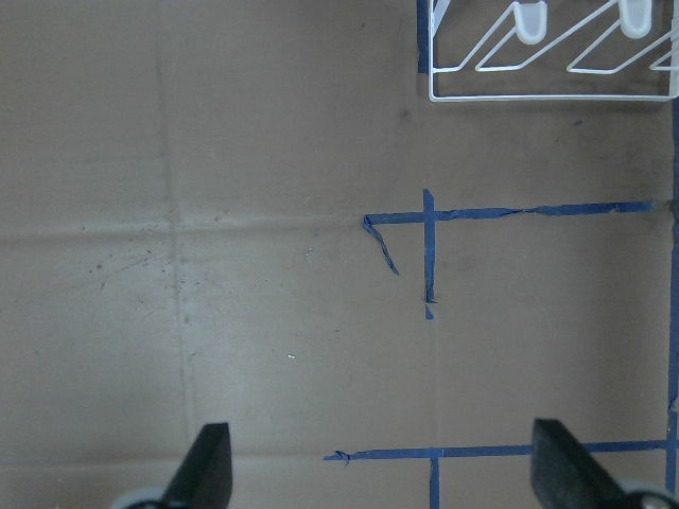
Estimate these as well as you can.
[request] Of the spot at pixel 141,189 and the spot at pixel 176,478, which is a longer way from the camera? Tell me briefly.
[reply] Farther: the spot at pixel 141,189
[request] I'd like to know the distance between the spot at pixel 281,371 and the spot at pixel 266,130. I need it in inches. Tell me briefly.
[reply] roughly 9.4 in
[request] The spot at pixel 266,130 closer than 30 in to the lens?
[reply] yes
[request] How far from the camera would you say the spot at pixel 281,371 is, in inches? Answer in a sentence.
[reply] Its depth is about 19.7 in.
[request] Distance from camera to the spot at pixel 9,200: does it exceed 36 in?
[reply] no
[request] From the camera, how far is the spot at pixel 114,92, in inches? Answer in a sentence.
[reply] The depth is 18.7 in.
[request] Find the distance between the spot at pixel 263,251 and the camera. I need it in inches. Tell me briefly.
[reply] Close to 19.2 in.
